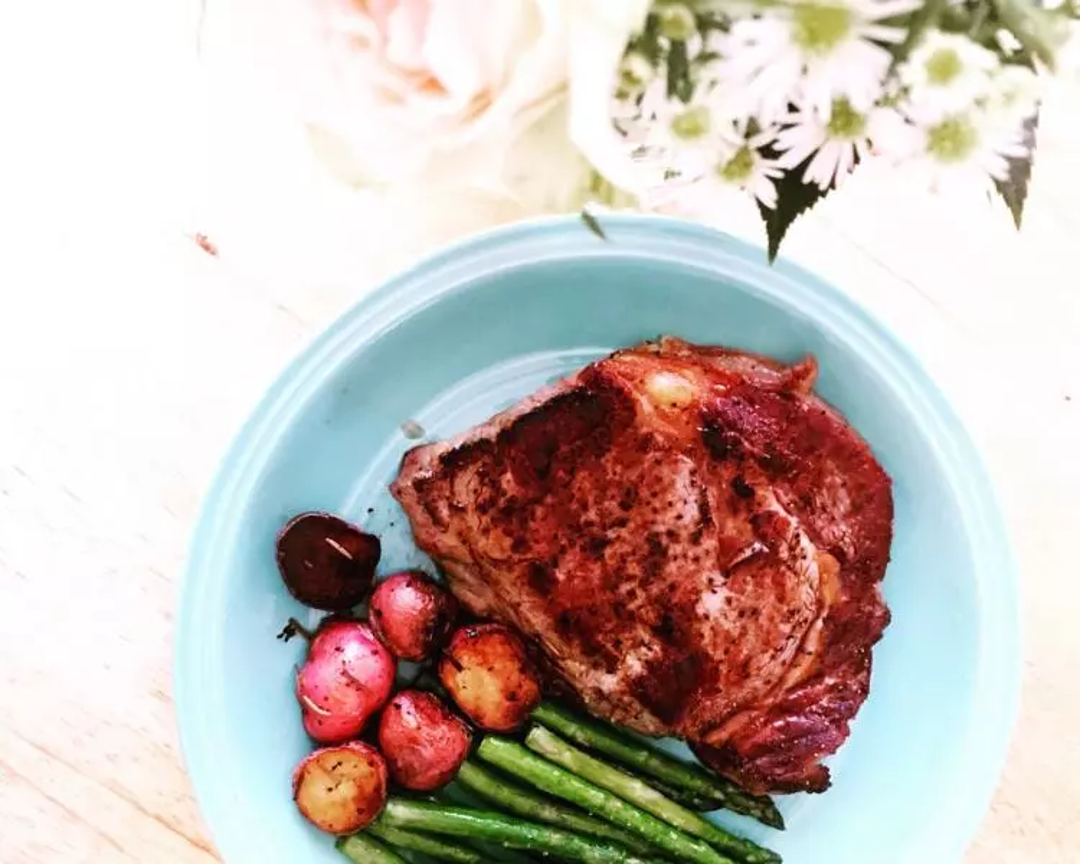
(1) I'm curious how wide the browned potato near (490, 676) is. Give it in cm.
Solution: 3 centimeters
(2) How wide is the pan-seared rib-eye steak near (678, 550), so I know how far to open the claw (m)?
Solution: 0.13 meters
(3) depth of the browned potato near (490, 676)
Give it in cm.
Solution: 58 centimeters
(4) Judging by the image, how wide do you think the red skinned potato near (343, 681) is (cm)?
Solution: 3 centimeters
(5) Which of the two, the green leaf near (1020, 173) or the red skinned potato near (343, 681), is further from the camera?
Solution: the red skinned potato
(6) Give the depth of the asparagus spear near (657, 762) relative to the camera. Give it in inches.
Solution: 24 inches
